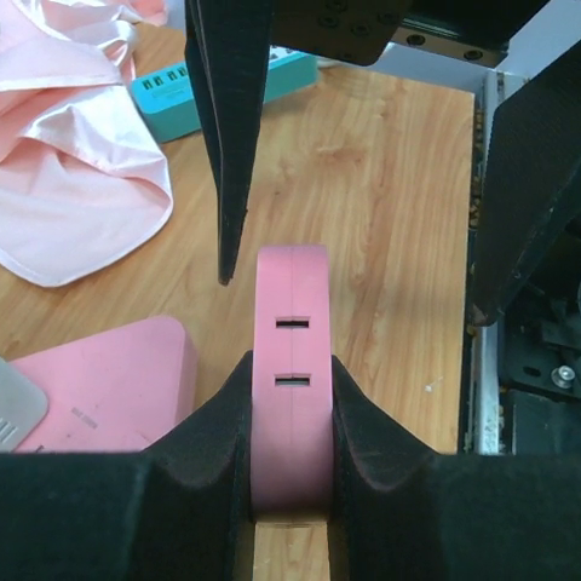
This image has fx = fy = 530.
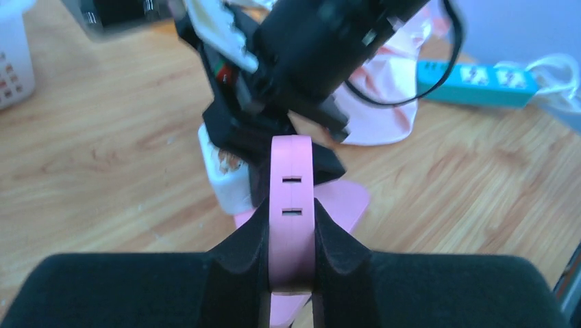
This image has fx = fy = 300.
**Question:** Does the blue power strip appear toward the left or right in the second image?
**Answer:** Right

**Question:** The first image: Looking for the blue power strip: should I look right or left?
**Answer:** Left

